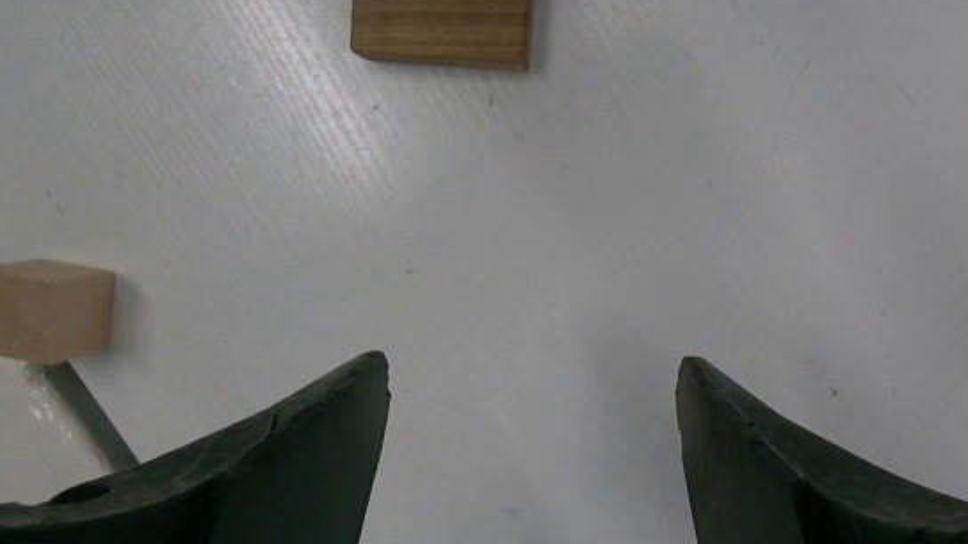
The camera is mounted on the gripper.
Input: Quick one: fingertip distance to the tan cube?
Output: about 0.194 m
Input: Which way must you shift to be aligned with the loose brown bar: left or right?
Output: left
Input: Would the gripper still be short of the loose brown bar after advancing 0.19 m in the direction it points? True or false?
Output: false
